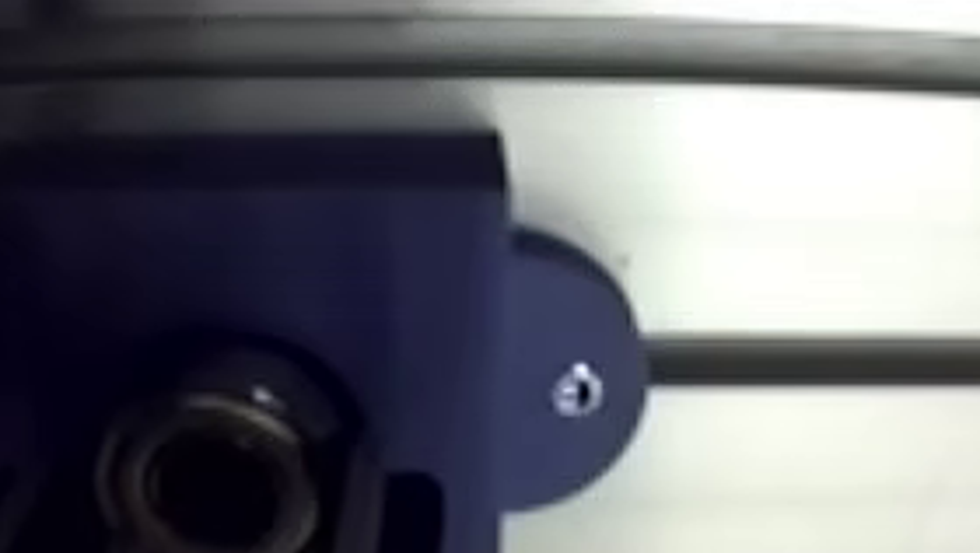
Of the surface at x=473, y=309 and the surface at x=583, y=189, the surface at x=583, y=189 is lower.
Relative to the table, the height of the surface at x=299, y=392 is 3 cm.
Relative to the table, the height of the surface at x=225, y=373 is 3 cm.
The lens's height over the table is 19 cm.
